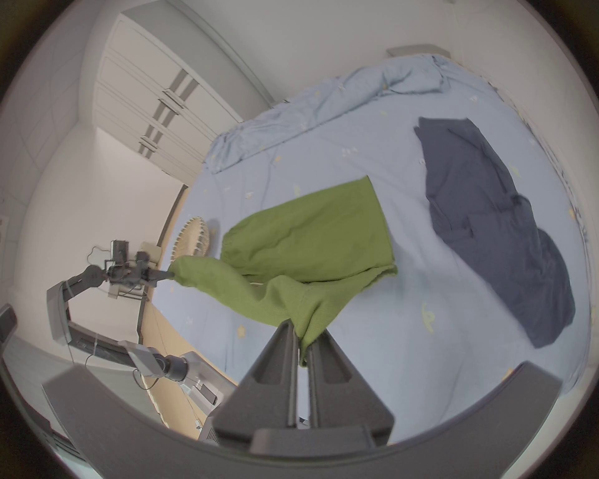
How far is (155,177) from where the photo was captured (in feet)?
8.33

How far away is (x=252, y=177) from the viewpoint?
2.179ft

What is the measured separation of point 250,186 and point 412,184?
58.1 centimetres

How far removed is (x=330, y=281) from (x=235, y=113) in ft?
4.67

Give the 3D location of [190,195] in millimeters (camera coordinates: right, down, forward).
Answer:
(-857, -352, 1104)

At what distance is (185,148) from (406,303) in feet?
7.09

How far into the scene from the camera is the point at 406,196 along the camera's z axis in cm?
31.2

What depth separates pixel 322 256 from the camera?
1.161ft

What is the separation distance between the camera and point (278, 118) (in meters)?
0.68

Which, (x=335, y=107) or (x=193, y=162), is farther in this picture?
(x=193, y=162)

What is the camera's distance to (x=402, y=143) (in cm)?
36.0

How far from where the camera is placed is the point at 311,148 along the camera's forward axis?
539mm

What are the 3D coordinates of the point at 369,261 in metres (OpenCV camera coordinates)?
(0.137, 0.043, 0.297)

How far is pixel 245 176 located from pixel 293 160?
0.866 feet

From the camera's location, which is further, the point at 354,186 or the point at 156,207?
the point at 156,207

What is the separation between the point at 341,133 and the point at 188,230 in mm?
802

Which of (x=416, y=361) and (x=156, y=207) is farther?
(x=156, y=207)

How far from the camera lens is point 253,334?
1.223 feet

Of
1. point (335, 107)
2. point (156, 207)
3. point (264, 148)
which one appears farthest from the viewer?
point (156, 207)

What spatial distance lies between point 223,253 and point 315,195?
1.198 feet

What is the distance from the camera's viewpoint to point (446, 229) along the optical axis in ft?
0.78

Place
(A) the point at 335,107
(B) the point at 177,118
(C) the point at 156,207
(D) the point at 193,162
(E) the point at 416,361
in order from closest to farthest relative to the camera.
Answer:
(E) the point at 416,361 < (A) the point at 335,107 < (B) the point at 177,118 < (D) the point at 193,162 < (C) the point at 156,207

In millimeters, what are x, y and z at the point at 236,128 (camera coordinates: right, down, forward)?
(-468, -819, 1004)
